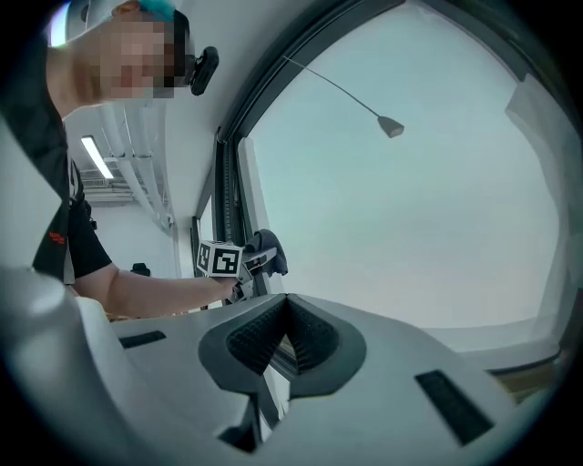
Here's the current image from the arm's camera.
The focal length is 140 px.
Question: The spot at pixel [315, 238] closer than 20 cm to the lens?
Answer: no

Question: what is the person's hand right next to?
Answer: the hand is next to a cube with black and white square markers on it.

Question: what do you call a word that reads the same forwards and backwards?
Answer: a palindrome

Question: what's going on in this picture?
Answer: a fisheye view past a dark gripper shows a person with a blurred face and a device on their head, holding something with a black and white marker cube on it beside a big window.

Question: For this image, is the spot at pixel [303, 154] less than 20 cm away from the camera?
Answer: no

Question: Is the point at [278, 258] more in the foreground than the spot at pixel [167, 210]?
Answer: yes

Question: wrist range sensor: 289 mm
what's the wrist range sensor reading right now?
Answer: the wrist range sensor reads 289 mm.

